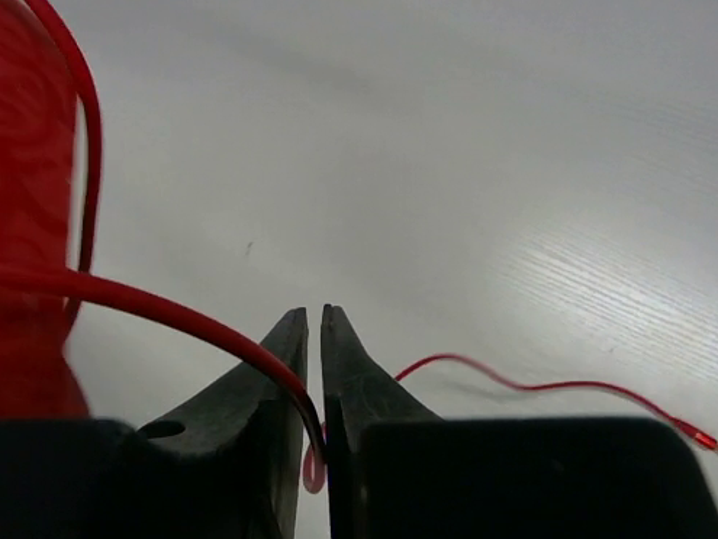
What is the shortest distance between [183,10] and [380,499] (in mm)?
521

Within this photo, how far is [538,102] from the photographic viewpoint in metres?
0.403

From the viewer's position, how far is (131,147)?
0.448m

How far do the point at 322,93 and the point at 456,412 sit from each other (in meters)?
0.250

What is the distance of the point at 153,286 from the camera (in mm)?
417

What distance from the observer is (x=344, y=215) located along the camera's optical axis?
40.6cm

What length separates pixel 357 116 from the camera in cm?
42.3

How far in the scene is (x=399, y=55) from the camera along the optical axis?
0.429m

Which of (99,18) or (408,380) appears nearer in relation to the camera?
(408,380)

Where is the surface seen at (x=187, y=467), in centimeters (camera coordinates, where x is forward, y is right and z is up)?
(4.2, -1.3, -1.5)

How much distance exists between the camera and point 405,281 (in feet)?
1.274

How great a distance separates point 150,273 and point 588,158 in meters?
0.320

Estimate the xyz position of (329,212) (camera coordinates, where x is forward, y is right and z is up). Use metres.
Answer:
(0.409, -0.021, 0.041)

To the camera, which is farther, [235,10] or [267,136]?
[235,10]

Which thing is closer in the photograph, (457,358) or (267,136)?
(457,358)

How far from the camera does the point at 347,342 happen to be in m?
0.114

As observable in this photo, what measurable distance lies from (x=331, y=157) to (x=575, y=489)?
1.310 feet
